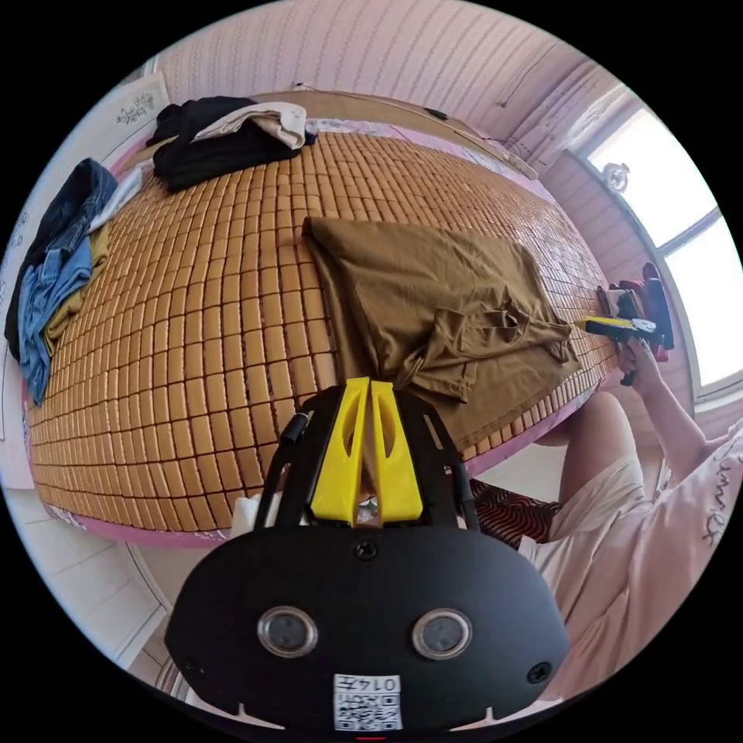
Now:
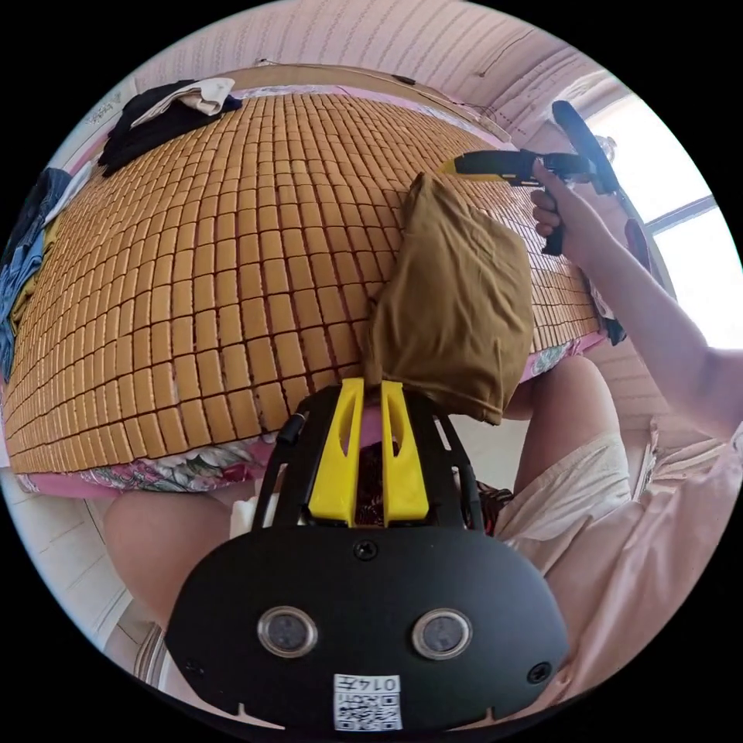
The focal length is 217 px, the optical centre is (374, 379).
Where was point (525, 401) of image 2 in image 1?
[562, 430]
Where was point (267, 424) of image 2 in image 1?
hidden
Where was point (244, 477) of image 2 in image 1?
hidden
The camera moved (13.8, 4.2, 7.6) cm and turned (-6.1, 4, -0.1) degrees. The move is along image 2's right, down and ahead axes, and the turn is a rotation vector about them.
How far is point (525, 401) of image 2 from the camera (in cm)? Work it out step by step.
Match in image 1: (562, 430)
Lens distortion: too large to triangulate
Estimated depth ~ 43.0 cm
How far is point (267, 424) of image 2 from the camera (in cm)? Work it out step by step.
Match in image 1: hidden, so can't triangulate
Estimated depth ~ 16.6 cm
